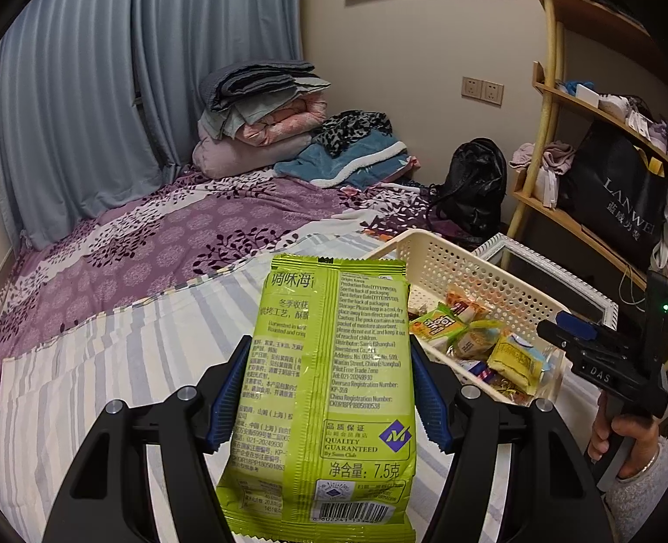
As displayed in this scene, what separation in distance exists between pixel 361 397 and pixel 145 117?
56.32 inches

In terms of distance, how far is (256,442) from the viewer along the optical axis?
0.247ft

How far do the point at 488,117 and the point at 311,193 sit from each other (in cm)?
74.7

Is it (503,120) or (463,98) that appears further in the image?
(463,98)

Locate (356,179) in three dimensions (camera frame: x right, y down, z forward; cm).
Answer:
(9.2, -36.8, 102.9)

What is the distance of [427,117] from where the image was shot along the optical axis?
0.953 m

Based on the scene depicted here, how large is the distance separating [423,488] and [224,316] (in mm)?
386

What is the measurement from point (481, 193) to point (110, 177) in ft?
5.096

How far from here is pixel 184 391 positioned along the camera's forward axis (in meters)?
0.072

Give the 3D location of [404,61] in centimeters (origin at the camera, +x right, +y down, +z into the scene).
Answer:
(31.5, -92.2, 88.1)

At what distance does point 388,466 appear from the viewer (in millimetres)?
72

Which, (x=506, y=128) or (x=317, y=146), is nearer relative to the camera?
(x=506, y=128)

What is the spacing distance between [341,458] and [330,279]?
0.074 metres

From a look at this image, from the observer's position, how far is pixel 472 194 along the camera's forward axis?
72.7 centimetres

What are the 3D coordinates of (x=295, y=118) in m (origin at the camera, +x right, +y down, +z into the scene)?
(-0.174, -0.709, 1.093)

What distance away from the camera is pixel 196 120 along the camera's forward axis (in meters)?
1.144

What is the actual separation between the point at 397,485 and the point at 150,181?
1.432 metres

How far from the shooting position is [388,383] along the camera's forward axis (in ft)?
0.295

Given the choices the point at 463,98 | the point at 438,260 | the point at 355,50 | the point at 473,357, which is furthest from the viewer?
the point at 355,50

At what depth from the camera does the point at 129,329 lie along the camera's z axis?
43.0 cm

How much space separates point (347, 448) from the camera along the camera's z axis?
76 mm

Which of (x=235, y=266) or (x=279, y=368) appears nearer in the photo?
(x=279, y=368)

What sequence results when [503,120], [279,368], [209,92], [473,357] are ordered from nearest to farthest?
[279,368] < [473,357] < [503,120] < [209,92]
